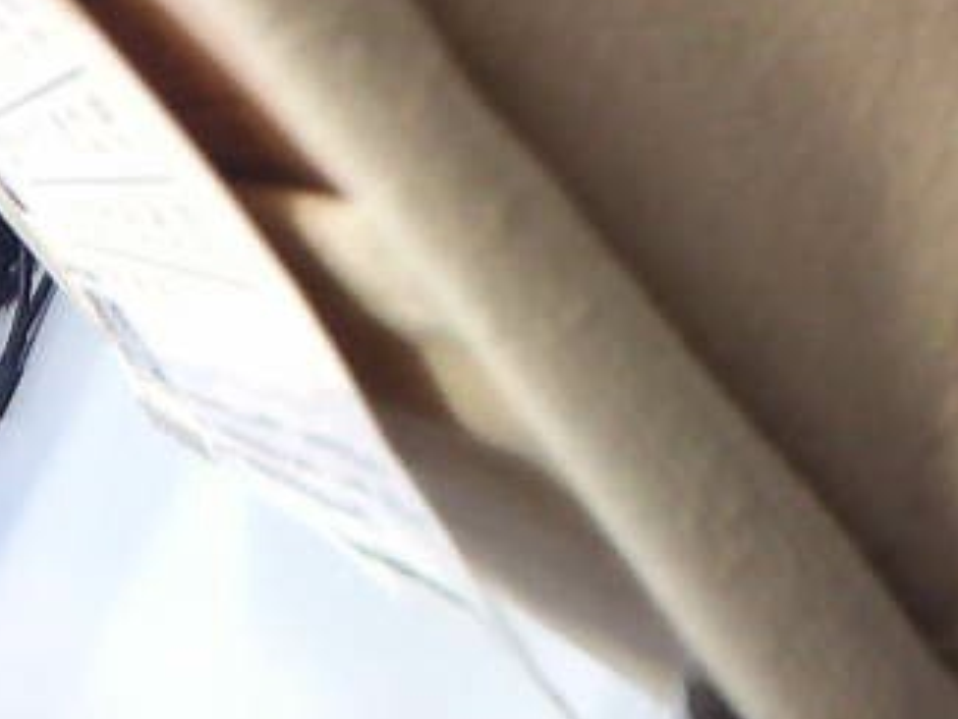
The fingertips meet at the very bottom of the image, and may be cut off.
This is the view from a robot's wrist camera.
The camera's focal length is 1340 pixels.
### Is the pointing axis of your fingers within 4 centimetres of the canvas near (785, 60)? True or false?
false

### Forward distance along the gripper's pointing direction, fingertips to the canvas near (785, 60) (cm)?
2

